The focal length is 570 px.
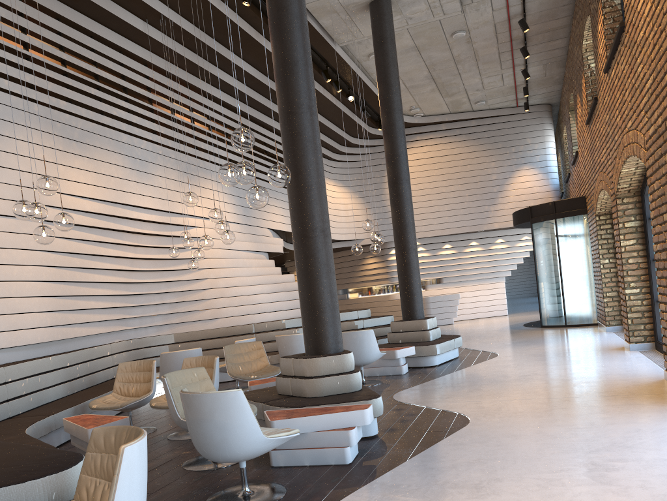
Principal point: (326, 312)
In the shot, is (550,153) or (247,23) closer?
(247,23)

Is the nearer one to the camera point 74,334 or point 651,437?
point 651,437

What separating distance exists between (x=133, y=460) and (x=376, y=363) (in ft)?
21.1

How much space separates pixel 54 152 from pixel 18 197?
88 centimetres

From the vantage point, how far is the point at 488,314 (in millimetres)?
18692

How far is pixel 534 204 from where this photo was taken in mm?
16885

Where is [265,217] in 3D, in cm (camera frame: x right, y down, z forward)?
(-134, -207, 1250)

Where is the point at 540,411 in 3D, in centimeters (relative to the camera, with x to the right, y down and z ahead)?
(193, 90, 519)

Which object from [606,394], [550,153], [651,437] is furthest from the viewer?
[550,153]

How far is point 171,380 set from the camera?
4792 mm

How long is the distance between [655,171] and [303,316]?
12.2 feet

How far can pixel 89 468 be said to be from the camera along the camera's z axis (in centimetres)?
266

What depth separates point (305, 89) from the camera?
5.37m

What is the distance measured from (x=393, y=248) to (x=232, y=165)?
13925mm

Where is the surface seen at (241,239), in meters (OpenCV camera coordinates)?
(-1.68, -1.46, 11.40)

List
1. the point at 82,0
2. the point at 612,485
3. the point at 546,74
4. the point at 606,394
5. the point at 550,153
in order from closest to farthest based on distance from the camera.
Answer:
the point at 612,485 < the point at 606,394 < the point at 82,0 < the point at 546,74 < the point at 550,153

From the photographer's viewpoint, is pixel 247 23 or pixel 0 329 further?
pixel 247 23

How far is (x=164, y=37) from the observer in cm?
836

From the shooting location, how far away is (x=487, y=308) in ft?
61.3

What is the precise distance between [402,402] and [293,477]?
249cm

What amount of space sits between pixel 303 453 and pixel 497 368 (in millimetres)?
4464

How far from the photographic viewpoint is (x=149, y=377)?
6413 mm

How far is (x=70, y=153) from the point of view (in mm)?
7298
